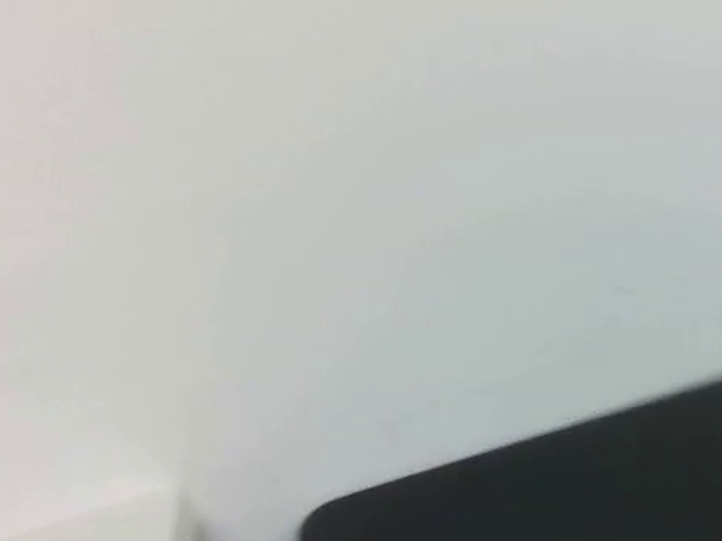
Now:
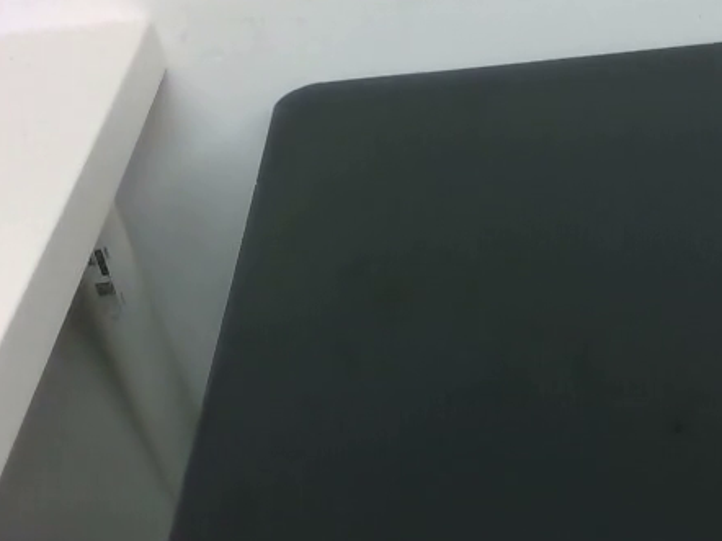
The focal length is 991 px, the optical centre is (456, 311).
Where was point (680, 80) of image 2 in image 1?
[642, 437]
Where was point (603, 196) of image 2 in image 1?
out of view
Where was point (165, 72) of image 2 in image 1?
[197, 526]
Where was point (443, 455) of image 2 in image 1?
out of view
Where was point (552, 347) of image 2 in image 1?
out of view
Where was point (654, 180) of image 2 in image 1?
out of view
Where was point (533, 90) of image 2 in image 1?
[520, 472]
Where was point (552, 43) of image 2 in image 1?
[526, 420]
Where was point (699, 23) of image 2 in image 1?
[645, 377]
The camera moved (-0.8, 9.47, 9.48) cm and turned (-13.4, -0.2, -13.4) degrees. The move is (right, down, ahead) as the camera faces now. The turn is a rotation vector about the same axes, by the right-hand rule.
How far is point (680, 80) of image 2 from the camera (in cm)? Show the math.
Match in image 1: (642, 437)
Lens distortion: small
Without the rotation = (642, 437) rotated by (13.4, 0.2, 13.4) degrees = (637, 246)
Shift in y = 246 - 80 = 166 px
Pixels from centre = 246 - 311 = -65 px
Depth = (focal length * move down - pixels from centre * move ahead) / shift = (991 * 9.47 - (-65) * 9.48) / 166 = (9384.77 - (-616.2)) / 166 = 10000.97 / 166 = 60.2 cm
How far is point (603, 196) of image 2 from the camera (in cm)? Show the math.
Match in image 1: out of view, so can't triangulate
Estimated depth ~ 51.8 cm
